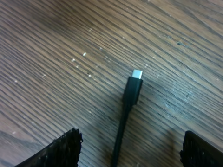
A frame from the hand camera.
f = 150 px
Which way and how far, horizontally and vertically, to line the fingers up with the connector at pixel <136, 74>? No need to be exact. Write numbers in words.
right two millimetres, then up twenty-seven millimetres

With 20 millimetres more along my pointing direction, would I still be short of the connector at pixel <136, 74>? Write 1 for yes and 0 for no.
1

